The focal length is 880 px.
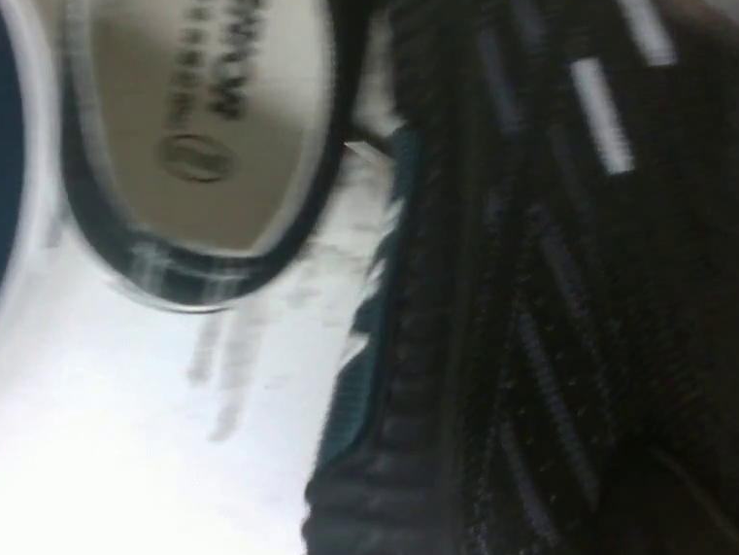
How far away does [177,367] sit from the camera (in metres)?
0.306

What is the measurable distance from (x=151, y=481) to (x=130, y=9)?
0.545ft

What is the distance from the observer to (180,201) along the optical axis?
30.9 centimetres

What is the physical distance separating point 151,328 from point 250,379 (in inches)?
1.55

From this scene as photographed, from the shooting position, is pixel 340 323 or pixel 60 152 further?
pixel 340 323

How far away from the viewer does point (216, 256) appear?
1.023 feet

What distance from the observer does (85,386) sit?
0.298 metres

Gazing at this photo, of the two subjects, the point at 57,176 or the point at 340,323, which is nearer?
the point at 57,176

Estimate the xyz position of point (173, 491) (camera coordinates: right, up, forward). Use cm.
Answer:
(-6.9, -7.5, 30.3)

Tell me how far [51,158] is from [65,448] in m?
0.099

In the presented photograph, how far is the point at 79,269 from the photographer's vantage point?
0.984 ft

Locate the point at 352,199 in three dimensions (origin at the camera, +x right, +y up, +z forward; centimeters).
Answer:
(-0.7, 2.9, 32.7)

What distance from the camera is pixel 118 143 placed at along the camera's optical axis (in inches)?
11.99

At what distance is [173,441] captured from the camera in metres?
0.304

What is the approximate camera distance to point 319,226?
1.062ft

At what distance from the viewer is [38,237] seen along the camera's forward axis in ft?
0.886

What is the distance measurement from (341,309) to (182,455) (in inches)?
3.05

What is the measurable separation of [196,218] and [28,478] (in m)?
0.106

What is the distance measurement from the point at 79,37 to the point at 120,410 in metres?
0.130

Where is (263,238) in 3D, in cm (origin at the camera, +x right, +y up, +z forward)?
(-3.8, 1.4, 31.7)
